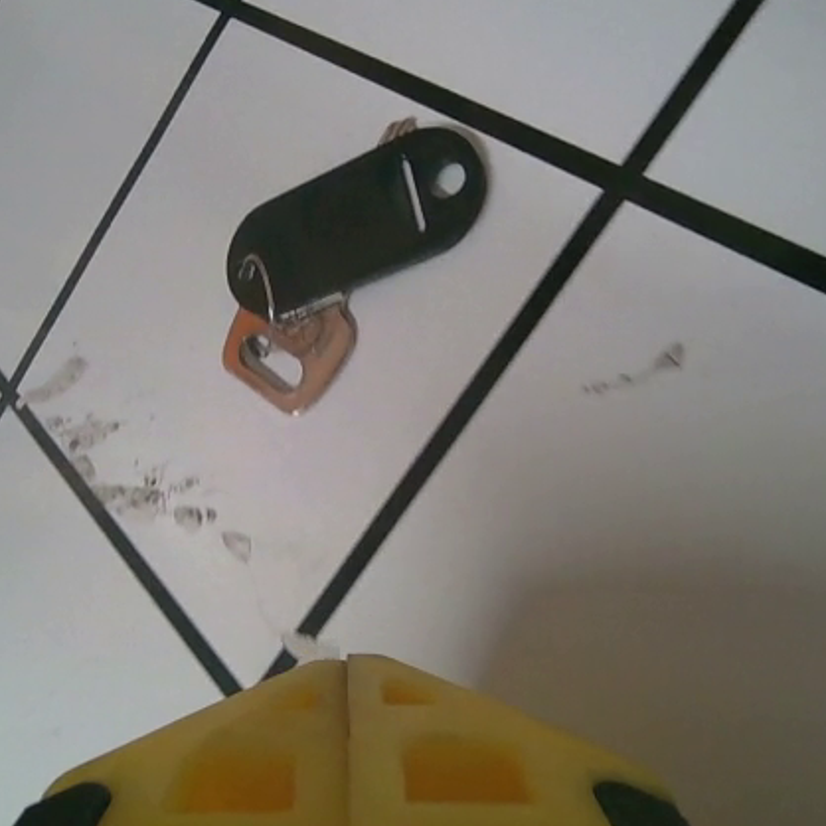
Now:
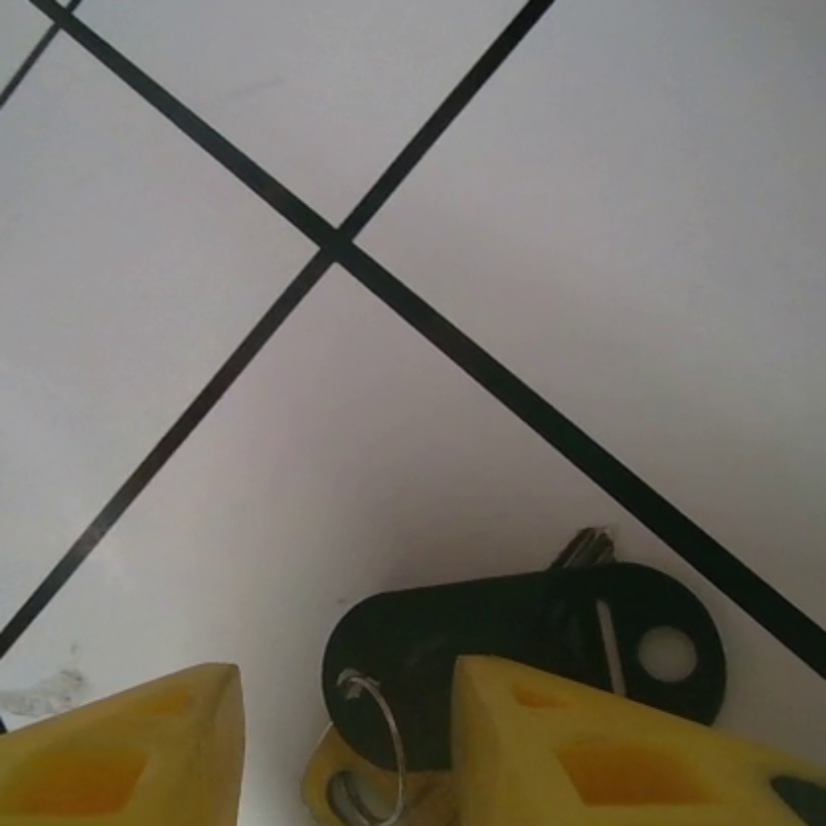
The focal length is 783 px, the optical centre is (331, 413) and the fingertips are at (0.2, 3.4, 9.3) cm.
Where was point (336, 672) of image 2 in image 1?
[239, 262]
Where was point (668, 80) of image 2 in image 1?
out of view
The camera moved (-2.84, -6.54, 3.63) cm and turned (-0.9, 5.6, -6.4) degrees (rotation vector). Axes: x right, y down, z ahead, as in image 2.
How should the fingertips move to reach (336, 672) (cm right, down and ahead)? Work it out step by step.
Same point in image 1: (239, 262)
Lens distortion: small
Corrected for the turn = (239, 262) rotated by (0.9, -5.6, 6.4) degrees = (179, 233)
Disparity in y = 233 - 672 = -439 px
Pixels from centre = 233 - 413 = -180 px
Depth = (focal length · move down - pixels from centre · move ahead) / disparity = (783 · (-6.54) - (-180) · 3.63) / (-439) = (-5120.82 - (-653.4)) / (-439) = -4467.42 / (-439) = 10.2 cm
Right of the camera = (x - centre x) · depth / focal length = (336 - 331) · 10.2 / 783 = 0.1 cm
Down from the camera = (y - centre y) · depth / focal length = (672 - 413) · 10.2 / 783 = 3.4 cm
From the fingertips = (right, down, depth) - fingertips = (0.1, 3.4, 10.2) - (0.2, 3.4, 9.3) = (-0.1, 0.0, 0.9) cm
Between the fingers? maybe
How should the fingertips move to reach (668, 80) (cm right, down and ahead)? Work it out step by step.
Same point in image 1: out of view, so can't triangulate
Depth by eye ≈ 10.8 cm
Right of the camera = (x - centre x) · depth / focal length = (668 - 331) · 10.8 / 783 = 4.6 cm
Down from the camera = (y - centre y) · depth / focal length = (80 - 413) · 10.8 / 783 = -4.6 cm
From the fingertips = (right, down, depth) - fingertips = (4.6, -4.6, 10.8) - (0.2, 3.4, 9.3) = (4.4, -8.0, 1.5) cm
Between the fingers? no
